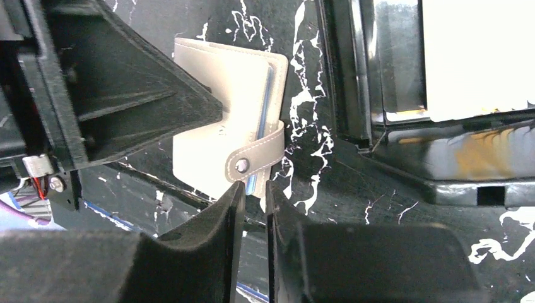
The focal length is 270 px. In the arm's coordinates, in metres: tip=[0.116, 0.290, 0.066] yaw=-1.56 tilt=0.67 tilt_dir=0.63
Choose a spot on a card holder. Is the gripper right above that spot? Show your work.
Card holder: at (214, 161)
Where the gripper would land: (286, 156)
Error right in the image ~ -0.047 m
Error up in the image ~ -0.003 m
Image right, in the arm's axes = (cos(yaw), sin(yaw)) = (cos(-1.56), sin(-1.56)) = (0.011, -1.000)
Image up, in the arm's axes = (-sin(yaw), cos(yaw)) = (1.000, 0.011)
Move = error right * image right + error up * image up = -0.047 * (0.011, -1.000) + (-0.003) * (1.000, 0.011) = (-0.004, 0.047) m
Goal = tip + move = (0.116, 0.290) + (-0.004, 0.047) = (0.112, 0.337) m
Length of the move = sqrt((-0.004)**2 + 0.047**2) = 0.047 m
Lined up (within 0.02 m)? 0.047 >= 0.02, so no
